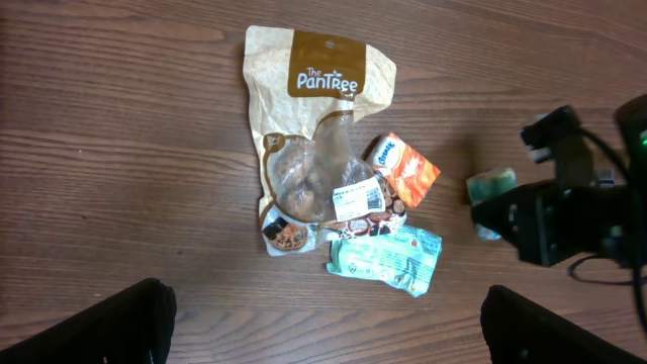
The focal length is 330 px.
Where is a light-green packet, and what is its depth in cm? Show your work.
Position in the image: (391, 258)
Edge pixels: (338, 240), (435, 267)
Span in pixels = √((435 - 338)² + (267 - 240)²) = 101 px
Physical span ≈ 10.7 cm
Distance from the camera = focal length · physical span / span in pixels = 330 · 10.7 / 101 = 35.0 cm
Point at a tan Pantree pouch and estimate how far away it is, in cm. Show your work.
Position in the image: (319, 77)
Edge pixels: (306, 250), (322, 34)
Span in pixels = √((322 - 306)² + (250 - 34)²) = 217 px
Physical span ≈ 20.6 cm
Distance from the camera = focal length · physical span / span in pixels = 330 · 20.6 / 217 = 31.3 cm
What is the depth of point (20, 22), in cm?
28.9
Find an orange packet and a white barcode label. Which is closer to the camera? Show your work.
Orange packet: pixel (409, 172), depth ≈ 35.0 cm
White barcode label: pixel (358, 198), depth ≈ 30.8 cm
Comparison: 30.8 < 35.0
Answer: white barcode label
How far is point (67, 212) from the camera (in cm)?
29.7
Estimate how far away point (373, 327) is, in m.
0.37
